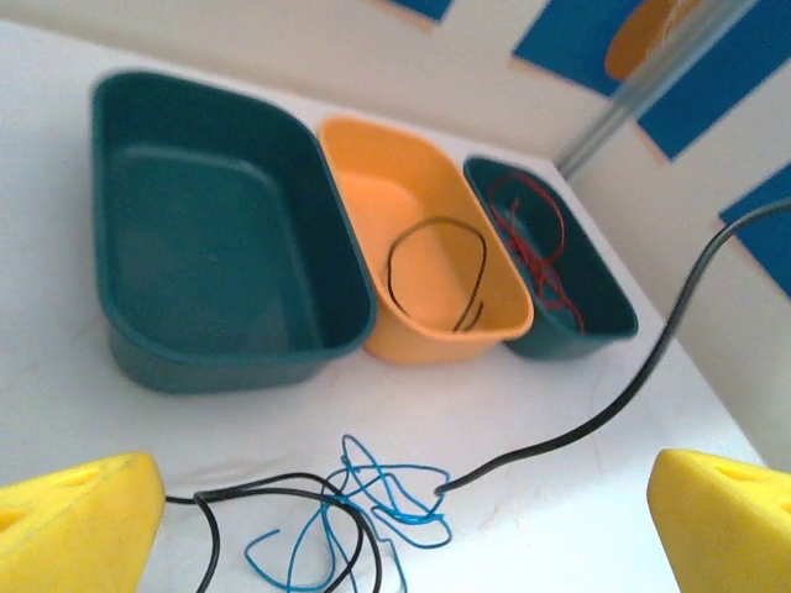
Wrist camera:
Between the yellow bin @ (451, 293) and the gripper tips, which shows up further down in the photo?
the gripper tips
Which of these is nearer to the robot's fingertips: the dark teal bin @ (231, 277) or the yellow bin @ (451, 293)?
the dark teal bin
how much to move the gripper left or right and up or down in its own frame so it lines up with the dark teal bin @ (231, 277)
124 mm left, 70 mm down
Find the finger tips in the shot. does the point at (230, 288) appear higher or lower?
higher
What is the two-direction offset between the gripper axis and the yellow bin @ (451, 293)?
50 mm right, 132 mm down
